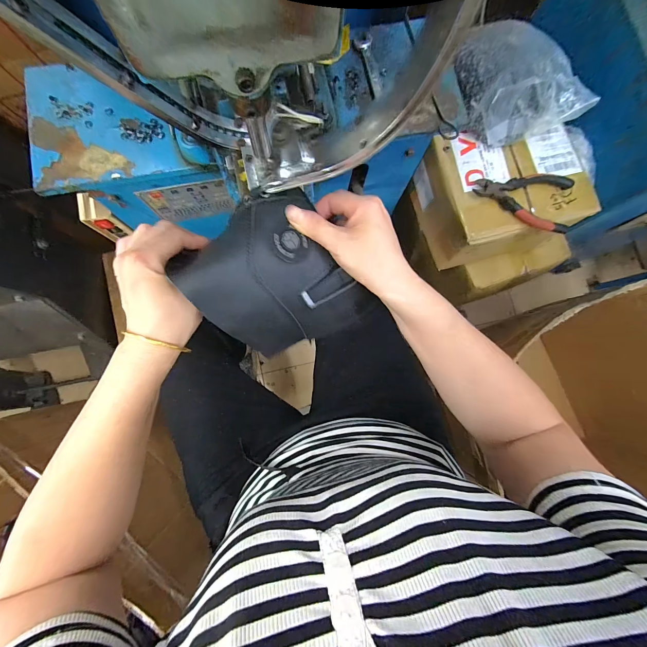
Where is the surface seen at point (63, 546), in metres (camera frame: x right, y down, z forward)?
(-0.200, 0.172, 0.224)

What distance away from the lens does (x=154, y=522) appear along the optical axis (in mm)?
514

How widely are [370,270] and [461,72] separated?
0.411 meters

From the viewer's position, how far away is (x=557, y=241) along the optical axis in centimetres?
57.5

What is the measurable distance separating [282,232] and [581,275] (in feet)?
4.509

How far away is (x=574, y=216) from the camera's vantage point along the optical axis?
46.1 centimetres

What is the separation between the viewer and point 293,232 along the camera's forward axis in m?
0.269

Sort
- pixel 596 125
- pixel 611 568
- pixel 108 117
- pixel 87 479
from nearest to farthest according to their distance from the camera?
pixel 611 568
pixel 87 479
pixel 108 117
pixel 596 125

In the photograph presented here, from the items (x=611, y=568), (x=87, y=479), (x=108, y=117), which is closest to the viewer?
(x=611, y=568)

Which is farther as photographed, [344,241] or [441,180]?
[441,180]

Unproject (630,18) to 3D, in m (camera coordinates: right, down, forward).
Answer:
(0.486, -0.483, 0.462)

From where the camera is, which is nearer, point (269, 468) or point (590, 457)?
point (590, 457)

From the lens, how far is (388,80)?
0.418 metres

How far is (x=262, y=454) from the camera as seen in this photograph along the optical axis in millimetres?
454

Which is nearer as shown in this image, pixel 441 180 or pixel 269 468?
pixel 269 468

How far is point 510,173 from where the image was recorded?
0.461 metres

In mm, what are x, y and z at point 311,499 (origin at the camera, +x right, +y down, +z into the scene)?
(-9, 133, 220)

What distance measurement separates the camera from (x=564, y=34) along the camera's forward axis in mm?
553

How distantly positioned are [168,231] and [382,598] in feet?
0.998

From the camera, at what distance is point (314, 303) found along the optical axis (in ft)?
0.969

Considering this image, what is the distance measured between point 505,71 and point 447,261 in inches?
10.79

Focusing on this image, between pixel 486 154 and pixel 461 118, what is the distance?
87 millimetres

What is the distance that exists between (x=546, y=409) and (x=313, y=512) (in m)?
0.240
